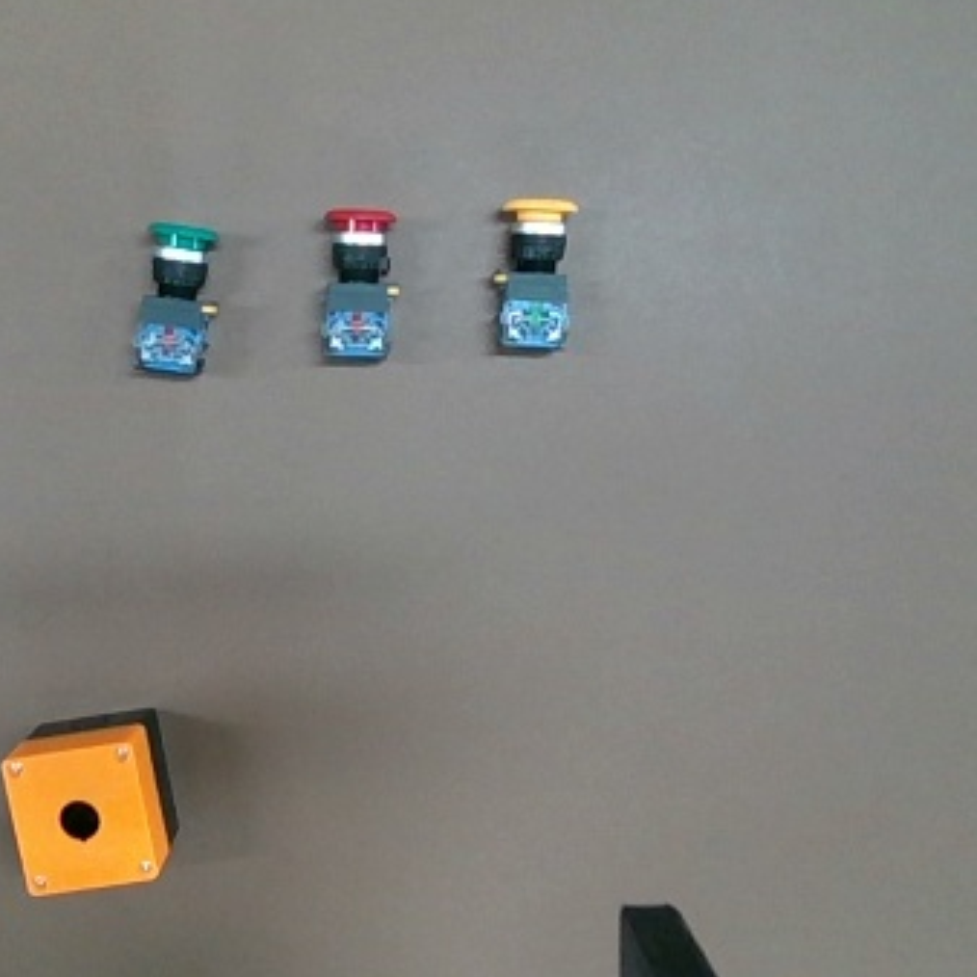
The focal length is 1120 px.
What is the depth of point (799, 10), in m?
0.586
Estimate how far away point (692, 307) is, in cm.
60.9
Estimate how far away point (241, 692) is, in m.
0.645
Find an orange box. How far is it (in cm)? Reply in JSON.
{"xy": [85, 784], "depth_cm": 59.0}
